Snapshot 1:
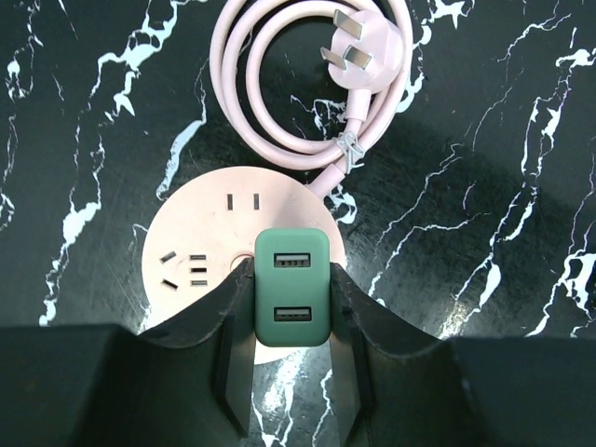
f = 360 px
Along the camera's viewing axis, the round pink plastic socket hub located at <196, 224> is 16.6 cm out.
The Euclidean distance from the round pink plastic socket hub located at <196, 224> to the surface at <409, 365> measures 13.5 cm.
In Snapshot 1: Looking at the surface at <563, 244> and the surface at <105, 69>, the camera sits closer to the surface at <105, 69>.
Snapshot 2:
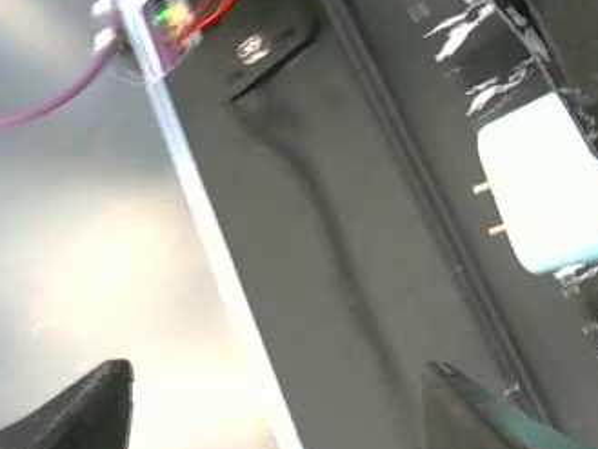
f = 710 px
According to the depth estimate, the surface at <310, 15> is 40.8 cm from the camera.
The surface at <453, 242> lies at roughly 35.2 cm from the camera.
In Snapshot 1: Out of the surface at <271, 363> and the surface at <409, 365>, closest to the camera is the surface at <409, 365>.
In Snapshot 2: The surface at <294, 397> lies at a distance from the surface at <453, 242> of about 11.9 cm.
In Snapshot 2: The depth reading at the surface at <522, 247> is 17.8 cm.
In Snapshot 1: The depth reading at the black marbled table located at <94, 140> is 19.4 cm.
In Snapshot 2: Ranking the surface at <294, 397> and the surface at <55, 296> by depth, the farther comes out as the surface at <55, 296>.
